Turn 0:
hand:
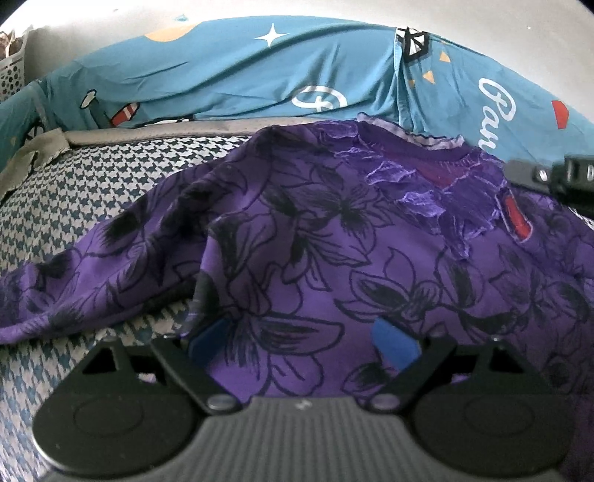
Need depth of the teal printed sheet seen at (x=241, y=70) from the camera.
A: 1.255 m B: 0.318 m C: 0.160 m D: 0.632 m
B: 0.318 m

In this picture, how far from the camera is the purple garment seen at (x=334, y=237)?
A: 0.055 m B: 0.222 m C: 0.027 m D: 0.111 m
B: 0.222 m

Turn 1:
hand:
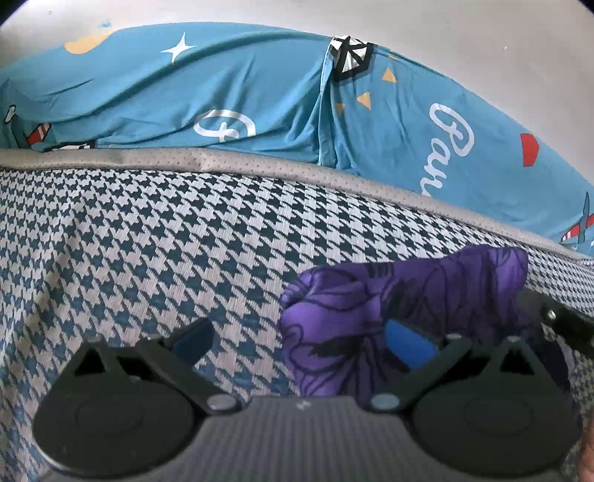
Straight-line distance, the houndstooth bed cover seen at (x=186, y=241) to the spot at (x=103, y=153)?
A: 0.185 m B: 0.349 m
A: 0.185 m

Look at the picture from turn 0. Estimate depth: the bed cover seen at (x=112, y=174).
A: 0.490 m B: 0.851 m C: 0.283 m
C: 0.283 m

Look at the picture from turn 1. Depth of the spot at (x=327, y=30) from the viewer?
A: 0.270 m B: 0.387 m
A: 0.270 m

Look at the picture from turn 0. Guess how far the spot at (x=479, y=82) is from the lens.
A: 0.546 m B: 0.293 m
B: 0.293 m

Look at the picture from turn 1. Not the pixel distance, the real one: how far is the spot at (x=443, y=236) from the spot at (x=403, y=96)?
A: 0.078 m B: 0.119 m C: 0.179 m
C: 0.179 m

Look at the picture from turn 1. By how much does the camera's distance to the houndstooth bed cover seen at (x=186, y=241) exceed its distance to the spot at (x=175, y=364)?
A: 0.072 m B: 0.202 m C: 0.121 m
C: 0.121 m

